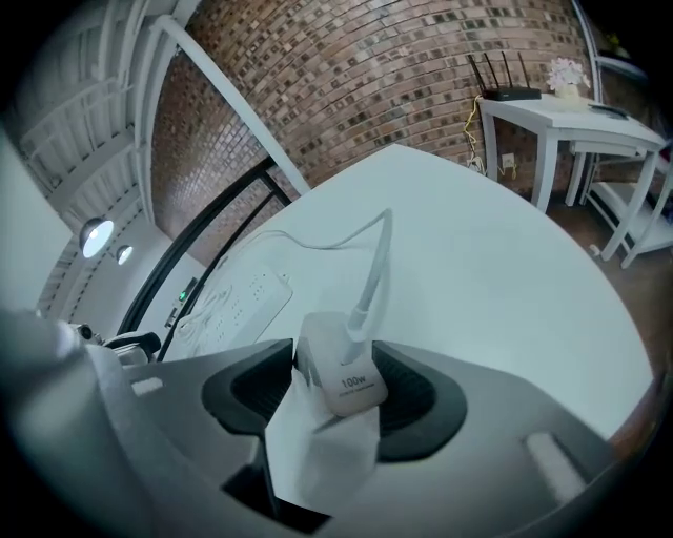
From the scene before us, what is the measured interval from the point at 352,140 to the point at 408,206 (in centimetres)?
94.7

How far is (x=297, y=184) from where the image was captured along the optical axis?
1.03 metres

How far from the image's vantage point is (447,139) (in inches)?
24.50

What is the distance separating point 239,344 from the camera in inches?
6.70

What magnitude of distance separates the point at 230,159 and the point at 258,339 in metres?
1.63

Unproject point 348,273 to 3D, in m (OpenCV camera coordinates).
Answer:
(0.014, 0.007, 0.162)

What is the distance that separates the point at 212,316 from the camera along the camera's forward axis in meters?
0.30

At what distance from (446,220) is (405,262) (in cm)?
6.2

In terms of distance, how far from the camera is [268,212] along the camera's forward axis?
1.57m

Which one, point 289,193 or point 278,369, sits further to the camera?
point 289,193

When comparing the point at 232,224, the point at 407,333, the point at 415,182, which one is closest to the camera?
the point at 407,333

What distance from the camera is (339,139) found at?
83.2 cm

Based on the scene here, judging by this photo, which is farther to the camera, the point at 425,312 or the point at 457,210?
the point at 457,210

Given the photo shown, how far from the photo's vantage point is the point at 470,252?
4.05 inches

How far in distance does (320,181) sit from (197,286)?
1061mm

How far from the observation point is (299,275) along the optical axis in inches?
8.17

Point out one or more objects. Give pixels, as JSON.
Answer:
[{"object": "white charger", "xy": [342, 368]}, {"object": "strip", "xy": [237, 306]}]

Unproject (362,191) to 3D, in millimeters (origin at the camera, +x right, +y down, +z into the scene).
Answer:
(48, -133, 264)
